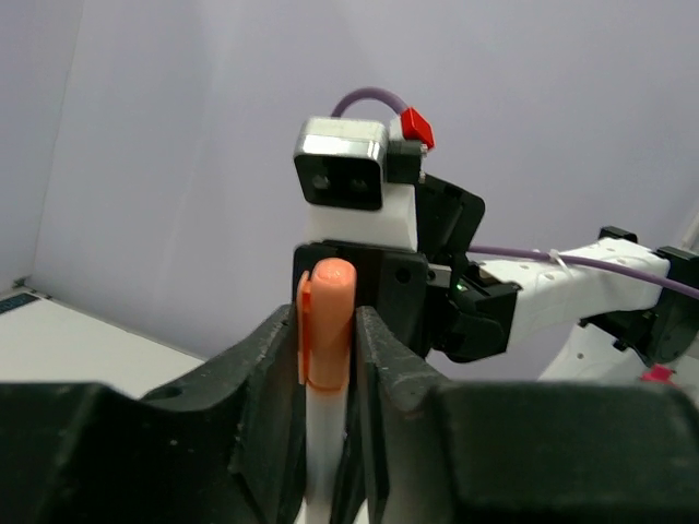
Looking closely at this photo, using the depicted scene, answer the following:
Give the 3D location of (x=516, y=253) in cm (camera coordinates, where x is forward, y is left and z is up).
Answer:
(38.5, -15.7, 1.1)

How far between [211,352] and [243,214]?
0.265 m

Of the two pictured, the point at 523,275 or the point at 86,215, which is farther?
the point at 86,215

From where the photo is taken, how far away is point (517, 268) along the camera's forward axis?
0.364 m

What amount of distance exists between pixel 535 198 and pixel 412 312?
1.848 feet

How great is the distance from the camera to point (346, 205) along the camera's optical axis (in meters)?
0.217

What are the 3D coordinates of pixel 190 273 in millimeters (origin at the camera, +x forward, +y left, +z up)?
(764, 269, -13)

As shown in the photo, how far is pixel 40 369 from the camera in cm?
57.6

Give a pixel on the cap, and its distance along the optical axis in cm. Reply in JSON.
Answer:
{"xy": [328, 295], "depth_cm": 13.5}

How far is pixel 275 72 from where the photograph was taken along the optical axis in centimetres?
67.0

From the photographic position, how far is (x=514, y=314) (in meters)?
0.336

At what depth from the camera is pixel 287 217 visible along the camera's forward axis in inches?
28.46

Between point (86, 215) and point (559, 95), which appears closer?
point (559, 95)

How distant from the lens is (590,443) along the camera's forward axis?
3.1 cm

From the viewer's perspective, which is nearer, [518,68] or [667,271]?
[667,271]

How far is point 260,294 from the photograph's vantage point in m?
0.759

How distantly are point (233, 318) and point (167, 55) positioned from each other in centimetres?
45.1

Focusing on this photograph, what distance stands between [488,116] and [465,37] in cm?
11.8
